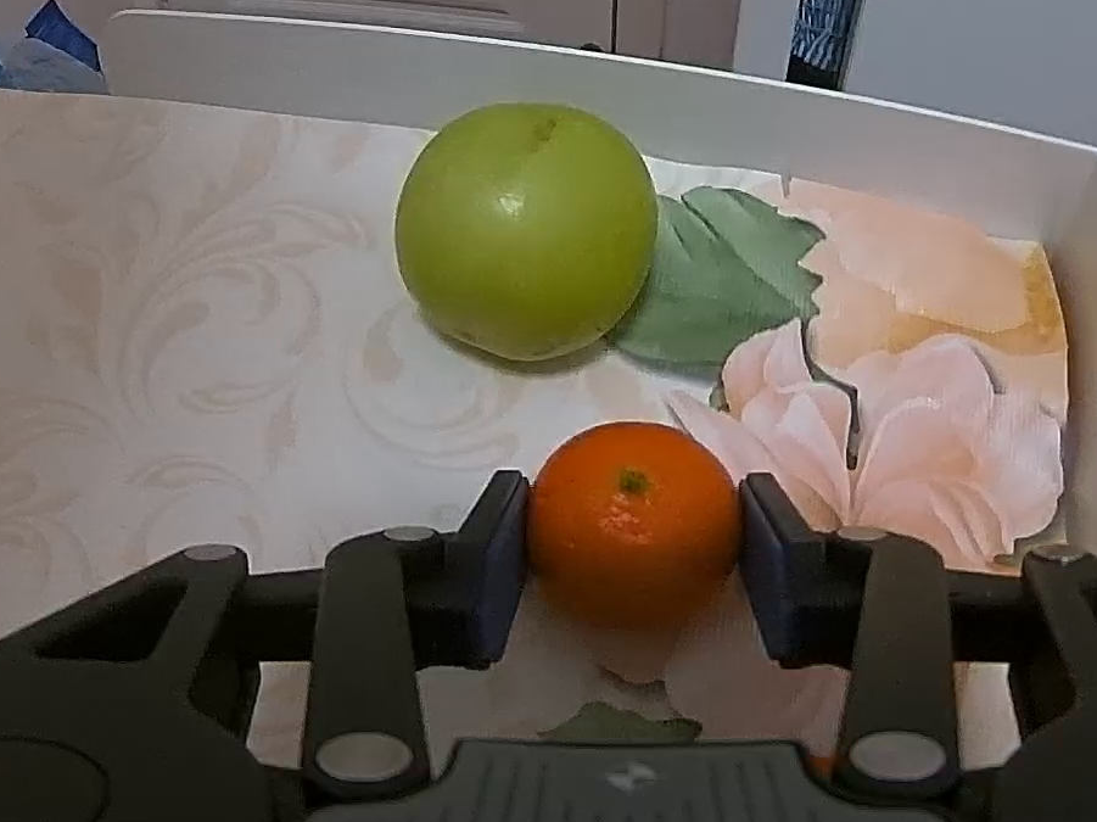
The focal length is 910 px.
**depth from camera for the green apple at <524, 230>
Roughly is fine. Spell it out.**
sixteen centimetres

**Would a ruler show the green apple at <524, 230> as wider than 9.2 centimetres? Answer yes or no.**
no

